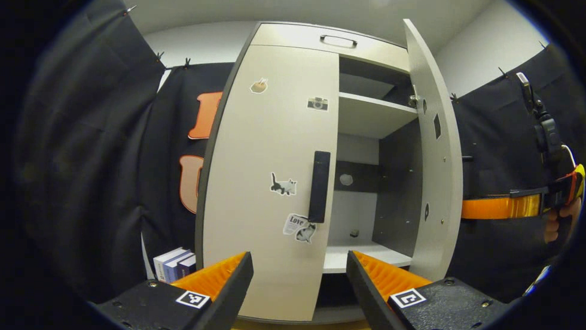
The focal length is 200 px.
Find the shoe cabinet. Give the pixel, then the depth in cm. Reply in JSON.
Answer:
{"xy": [302, 41], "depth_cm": 46.1}

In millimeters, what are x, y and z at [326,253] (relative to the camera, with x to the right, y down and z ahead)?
(101, 308, 526)

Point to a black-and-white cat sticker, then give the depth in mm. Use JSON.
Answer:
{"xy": [283, 185], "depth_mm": 376}

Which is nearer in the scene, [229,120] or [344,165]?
[229,120]

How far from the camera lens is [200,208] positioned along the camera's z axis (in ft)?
1.163

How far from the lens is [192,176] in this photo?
0.877 metres

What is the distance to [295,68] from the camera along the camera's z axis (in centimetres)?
43.3

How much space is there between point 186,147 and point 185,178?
190 millimetres

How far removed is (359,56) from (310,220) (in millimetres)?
515

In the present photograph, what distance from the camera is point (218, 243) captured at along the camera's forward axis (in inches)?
13.68

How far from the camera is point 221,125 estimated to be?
1.281ft

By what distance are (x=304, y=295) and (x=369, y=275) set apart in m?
0.351

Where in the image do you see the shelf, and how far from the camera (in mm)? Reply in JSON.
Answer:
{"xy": [368, 115], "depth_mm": 516}

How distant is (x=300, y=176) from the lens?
14.96 inches

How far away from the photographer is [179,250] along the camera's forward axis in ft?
1.540

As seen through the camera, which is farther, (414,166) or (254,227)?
(414,166)

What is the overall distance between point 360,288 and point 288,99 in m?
0.413

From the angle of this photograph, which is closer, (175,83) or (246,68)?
(246,68)

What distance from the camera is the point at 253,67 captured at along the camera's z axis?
16.88 inches

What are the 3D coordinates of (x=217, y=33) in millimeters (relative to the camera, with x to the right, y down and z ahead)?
(-880, -1687, 1563)

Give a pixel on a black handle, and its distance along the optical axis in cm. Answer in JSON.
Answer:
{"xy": [318, 186], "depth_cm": 34.2}
